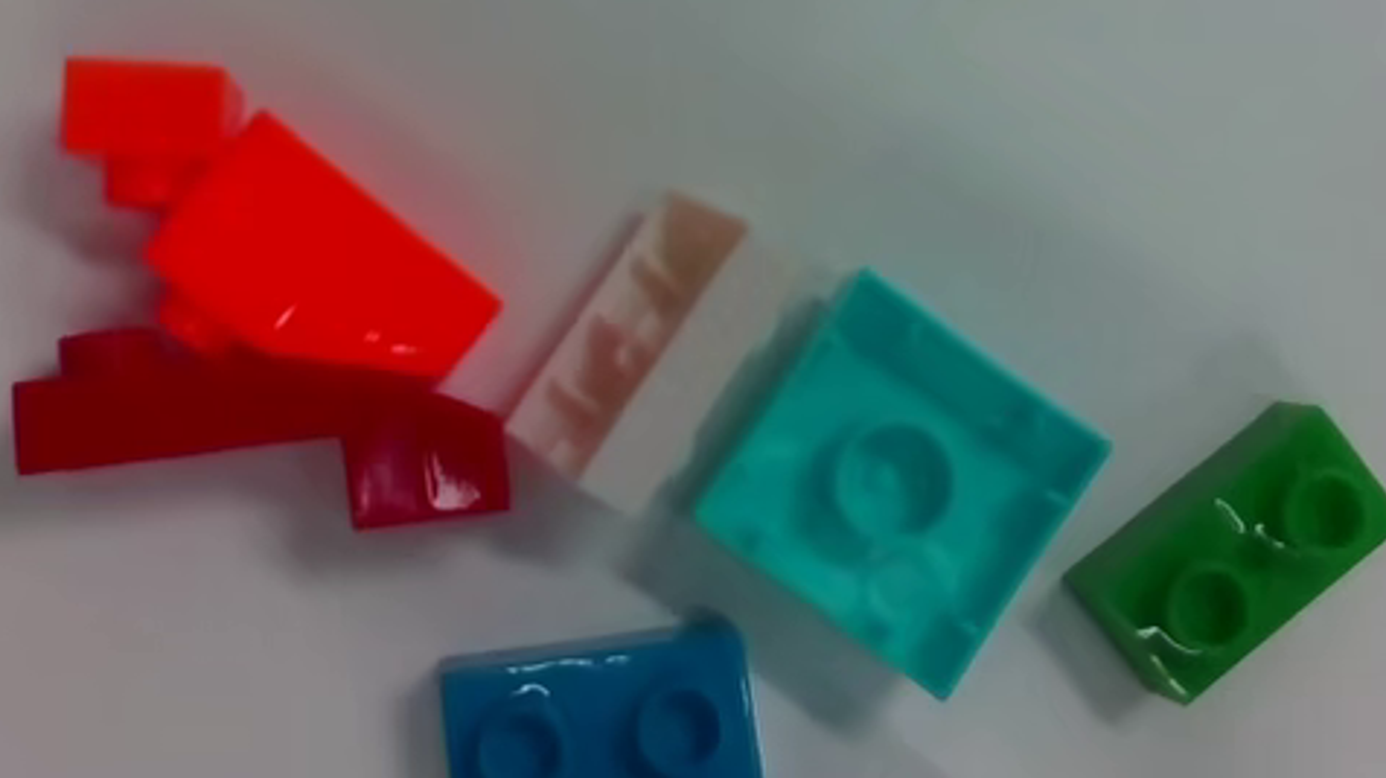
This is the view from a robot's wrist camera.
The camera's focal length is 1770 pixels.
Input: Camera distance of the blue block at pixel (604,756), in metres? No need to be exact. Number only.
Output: 0.18
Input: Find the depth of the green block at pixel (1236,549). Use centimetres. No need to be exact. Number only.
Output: 19
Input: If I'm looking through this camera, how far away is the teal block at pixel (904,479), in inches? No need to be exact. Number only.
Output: 7
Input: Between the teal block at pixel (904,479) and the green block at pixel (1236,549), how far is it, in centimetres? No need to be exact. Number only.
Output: 4
